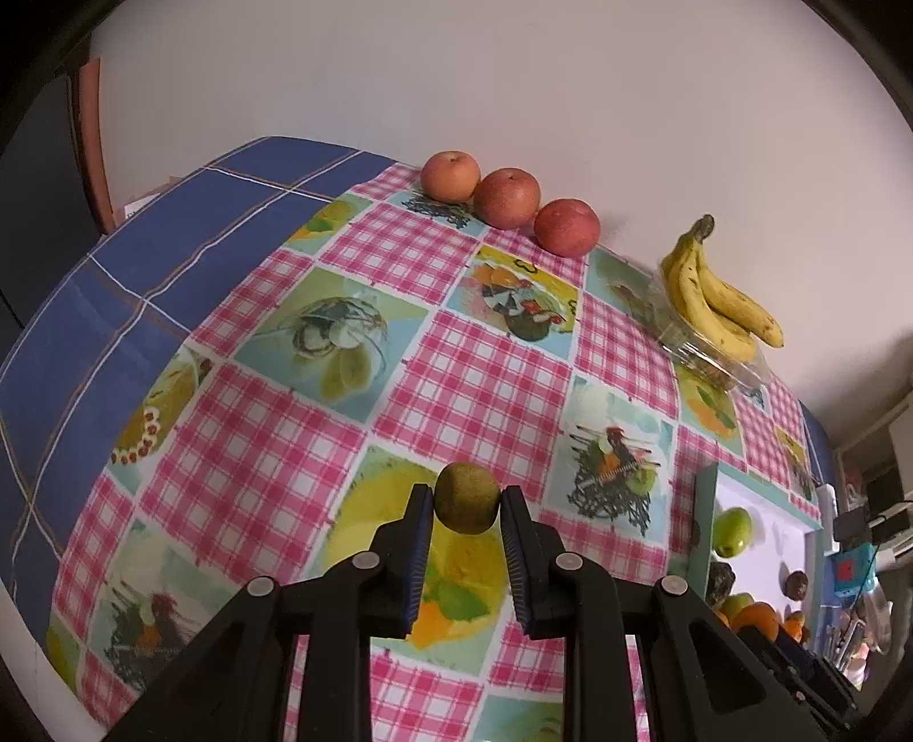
Operator: Is this statement false or true: the small round brownish-green fruit at 467,493 is not to the left of the green oval fruit at 734,524?
Options: false | true
Robot: false
Operator: Sweeping the green oval fruit at 734,524 closer to the small round brownish-green fruit at 467,493: fingers go on which side of the green oval fruit at 734,524, right or left, in the camera view?
Options: left | right
Robot: right
Operator: A gripper starting at the camera moves straight at a fixed speed. Which of the green oval fruit at 734,524 or the small round brownish-green fruit at 467,493 takes more time to reach?
Options: the green oval fruit | the small round brownish-green fruit
Robot: the green oval fruit
Operator: Does `assert z(the small round brownish-green fruit at 467,493) <= z(the green oval fruit at 734,524)` pass, with z the distance along the camera's optical axis?
Options: no | yes
Robot: yes
